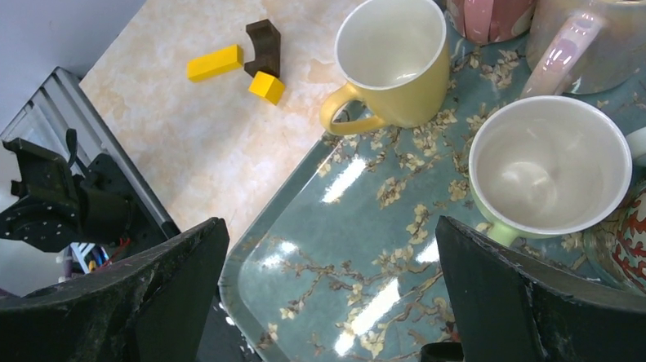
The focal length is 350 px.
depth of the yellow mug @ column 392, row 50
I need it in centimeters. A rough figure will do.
The yellow mug @ column 392, row 50 sits about 30 cm away.

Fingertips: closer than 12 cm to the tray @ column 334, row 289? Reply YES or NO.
NO

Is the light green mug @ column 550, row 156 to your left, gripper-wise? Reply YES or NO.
NO

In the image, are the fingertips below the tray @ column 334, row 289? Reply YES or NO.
NO.

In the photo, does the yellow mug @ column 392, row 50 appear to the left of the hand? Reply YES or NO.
NO

